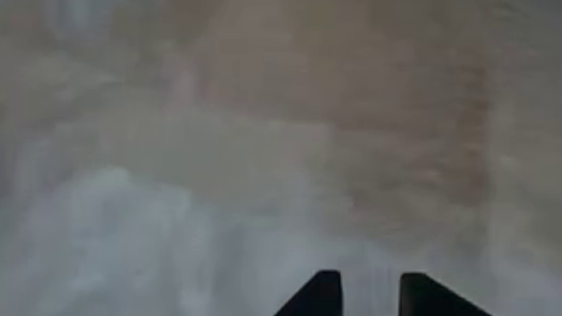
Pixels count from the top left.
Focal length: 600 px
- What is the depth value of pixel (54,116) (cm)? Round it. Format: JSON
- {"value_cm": 14}
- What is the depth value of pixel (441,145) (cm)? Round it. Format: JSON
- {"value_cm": 17}
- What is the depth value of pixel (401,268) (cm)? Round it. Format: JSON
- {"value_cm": 14}
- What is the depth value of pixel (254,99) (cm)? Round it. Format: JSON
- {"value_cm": 16}
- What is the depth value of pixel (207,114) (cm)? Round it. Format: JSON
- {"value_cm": 15}
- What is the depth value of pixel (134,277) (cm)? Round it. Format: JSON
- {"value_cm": 12}
